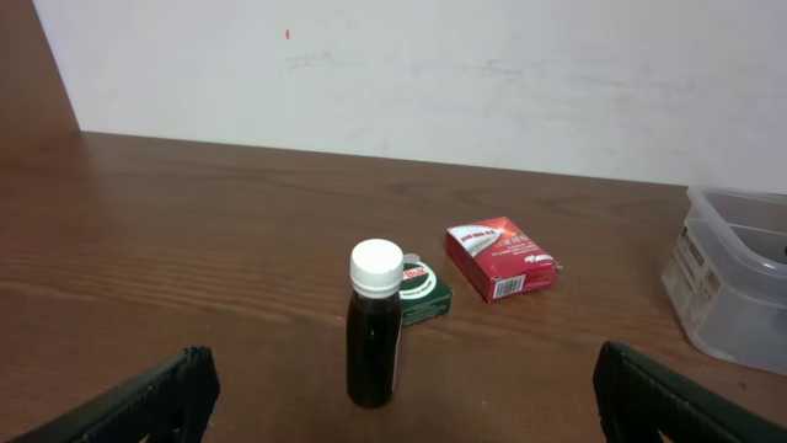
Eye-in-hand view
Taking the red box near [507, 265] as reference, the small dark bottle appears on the left side in the photo.
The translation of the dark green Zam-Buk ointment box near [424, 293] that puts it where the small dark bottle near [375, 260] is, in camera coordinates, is 3 cm to the left, 4 cm up and 11 cm back.
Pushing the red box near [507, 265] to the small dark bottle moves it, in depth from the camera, closer
